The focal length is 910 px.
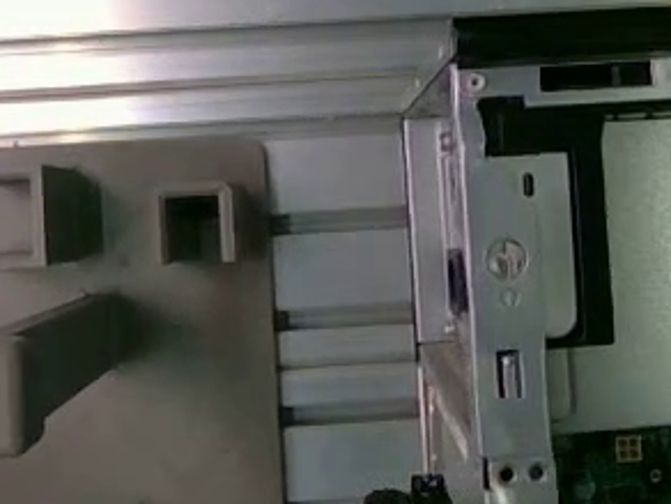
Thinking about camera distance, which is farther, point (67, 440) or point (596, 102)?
point (67, 440)

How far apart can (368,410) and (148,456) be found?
0.303 feet

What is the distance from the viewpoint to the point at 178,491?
0.38 metres

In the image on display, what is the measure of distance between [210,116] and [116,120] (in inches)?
1.57

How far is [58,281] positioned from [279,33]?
0.452ft

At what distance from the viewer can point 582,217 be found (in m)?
0.21

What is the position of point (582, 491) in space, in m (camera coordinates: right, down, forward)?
(0.098, 0.094, 0.366)

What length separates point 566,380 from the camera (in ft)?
0.74

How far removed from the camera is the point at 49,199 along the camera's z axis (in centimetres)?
34.4

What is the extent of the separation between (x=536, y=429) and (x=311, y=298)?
182mm

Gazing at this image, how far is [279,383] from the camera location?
15.17 inches

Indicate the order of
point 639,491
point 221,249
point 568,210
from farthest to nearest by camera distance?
point 639,491 > point 221,249 > point 568,210

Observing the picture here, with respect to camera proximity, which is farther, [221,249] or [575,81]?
[221,249]

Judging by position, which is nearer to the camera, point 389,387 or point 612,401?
point 612,401

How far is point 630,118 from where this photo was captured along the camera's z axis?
22.2 centimetres

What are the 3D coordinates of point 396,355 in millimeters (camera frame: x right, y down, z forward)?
(26, 43, 386)

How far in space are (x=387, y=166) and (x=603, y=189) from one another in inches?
6.90

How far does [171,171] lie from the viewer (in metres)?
0.38

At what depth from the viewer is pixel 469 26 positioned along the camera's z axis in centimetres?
20.9

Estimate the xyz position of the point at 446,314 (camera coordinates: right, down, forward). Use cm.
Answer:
(4.5, 2.4, 36.6)

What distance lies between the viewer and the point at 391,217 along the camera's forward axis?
1.257 feet

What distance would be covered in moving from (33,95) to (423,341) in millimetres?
193

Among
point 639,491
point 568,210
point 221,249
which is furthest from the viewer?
point 639,491
